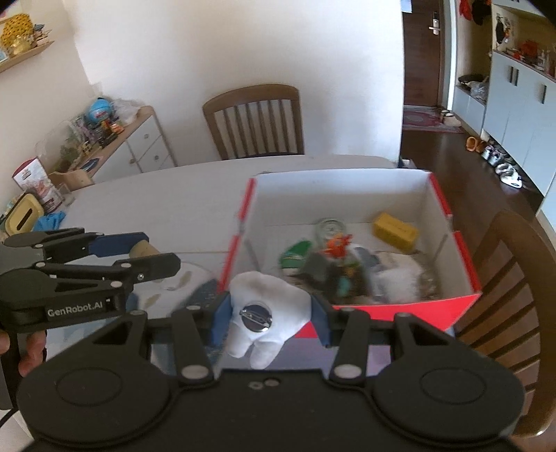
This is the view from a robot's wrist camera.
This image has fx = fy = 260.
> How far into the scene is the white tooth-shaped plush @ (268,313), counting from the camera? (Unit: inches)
That's 5.0 inches.
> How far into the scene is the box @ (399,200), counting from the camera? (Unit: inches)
That's 14.8 inches.
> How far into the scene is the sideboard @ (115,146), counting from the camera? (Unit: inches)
That's 36.2 inches.
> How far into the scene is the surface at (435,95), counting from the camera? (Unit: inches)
That's 86.2 inches.
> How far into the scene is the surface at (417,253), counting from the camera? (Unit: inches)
That's 12.5 inches.
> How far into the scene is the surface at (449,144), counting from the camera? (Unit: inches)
That's 72.2 inches.
